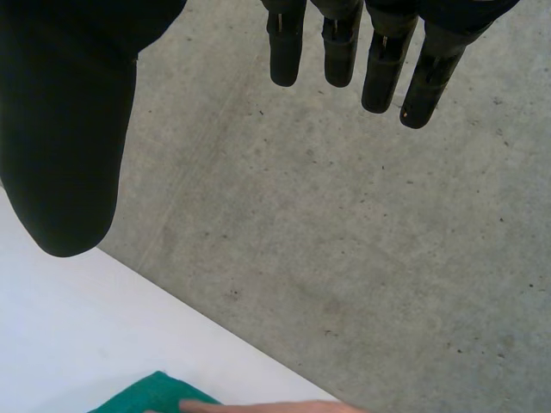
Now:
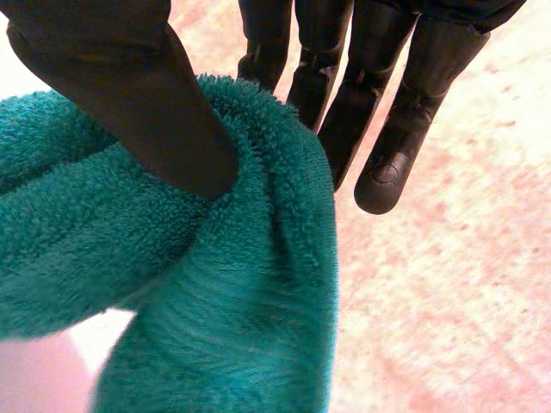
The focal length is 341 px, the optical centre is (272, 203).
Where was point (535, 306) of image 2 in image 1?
[391, 209]
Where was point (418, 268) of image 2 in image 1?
[305, 205]
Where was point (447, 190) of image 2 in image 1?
[311, 137]
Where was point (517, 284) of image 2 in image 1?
[376, 196]
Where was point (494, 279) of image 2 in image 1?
[360, 197]
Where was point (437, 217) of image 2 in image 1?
[309, 160]
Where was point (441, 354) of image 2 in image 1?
[336, 266]
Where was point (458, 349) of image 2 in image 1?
[347, 258]
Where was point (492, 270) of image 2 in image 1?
[357, 191]
